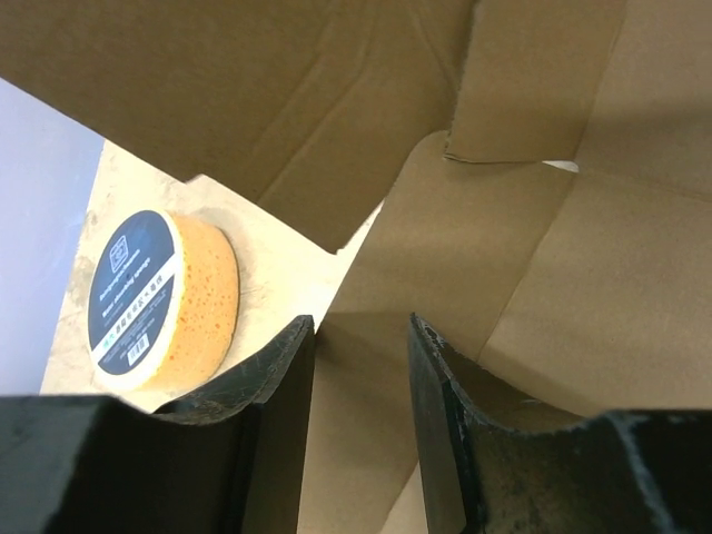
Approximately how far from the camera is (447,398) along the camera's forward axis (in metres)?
0.081

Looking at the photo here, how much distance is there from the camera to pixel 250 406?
0.074 meters

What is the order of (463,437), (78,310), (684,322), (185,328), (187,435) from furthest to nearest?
(78,310), (185,328), (684,322), (463,437), (187,435)

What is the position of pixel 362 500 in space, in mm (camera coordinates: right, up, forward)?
(-1, -85, 163)

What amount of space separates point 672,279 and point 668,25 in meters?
0.074

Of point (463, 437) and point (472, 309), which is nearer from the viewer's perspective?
point (463, 437)

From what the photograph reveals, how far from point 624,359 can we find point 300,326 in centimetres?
9.7

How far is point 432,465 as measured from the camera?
97 mm

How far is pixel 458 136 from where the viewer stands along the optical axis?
14.8cm

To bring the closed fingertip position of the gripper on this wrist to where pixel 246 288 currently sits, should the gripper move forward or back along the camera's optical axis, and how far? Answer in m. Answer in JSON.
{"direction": "forward", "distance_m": 0.095}

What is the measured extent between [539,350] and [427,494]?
0.208 ft

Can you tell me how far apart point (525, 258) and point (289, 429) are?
10.0 cm

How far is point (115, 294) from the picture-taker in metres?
0.256

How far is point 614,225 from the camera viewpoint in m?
0.140

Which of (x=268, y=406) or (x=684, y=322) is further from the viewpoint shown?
(x=684, y=322)

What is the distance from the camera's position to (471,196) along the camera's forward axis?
0.511 feet

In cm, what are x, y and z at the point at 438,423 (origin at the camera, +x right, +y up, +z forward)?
(1.5, -3.0, 8.8)

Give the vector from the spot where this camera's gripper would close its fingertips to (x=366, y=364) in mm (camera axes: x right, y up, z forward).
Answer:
(2, -16, 13)

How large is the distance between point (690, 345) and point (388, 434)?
0.325 feet

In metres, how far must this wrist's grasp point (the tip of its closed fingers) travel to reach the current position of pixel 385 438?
0.045

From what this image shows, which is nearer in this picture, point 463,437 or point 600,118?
point 463,437

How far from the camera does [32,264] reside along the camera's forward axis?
1.298 ft

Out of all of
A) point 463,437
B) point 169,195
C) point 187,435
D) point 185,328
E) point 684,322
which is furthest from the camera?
point 169,195

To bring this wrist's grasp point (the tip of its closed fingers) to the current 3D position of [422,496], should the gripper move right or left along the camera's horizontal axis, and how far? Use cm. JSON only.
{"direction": "right", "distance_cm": 2.2}

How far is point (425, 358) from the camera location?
10.7cm

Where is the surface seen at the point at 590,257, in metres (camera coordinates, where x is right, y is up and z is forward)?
(0.073, 0.005, 0.141)

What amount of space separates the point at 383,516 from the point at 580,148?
0.150m
